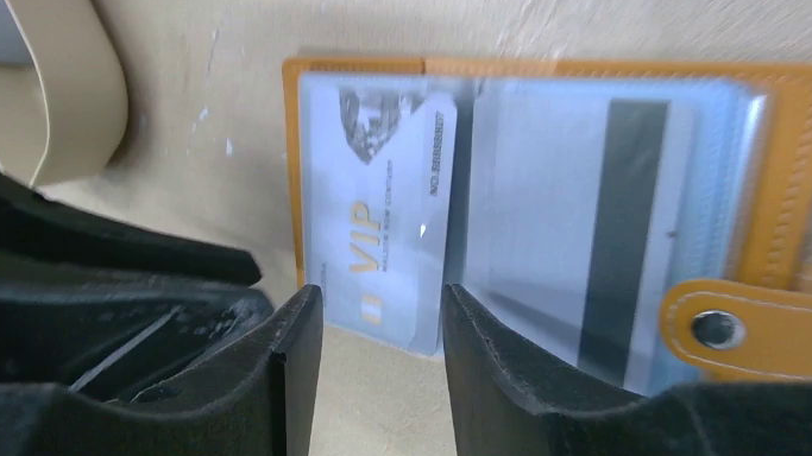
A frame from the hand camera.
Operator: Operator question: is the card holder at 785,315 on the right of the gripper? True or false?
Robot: True
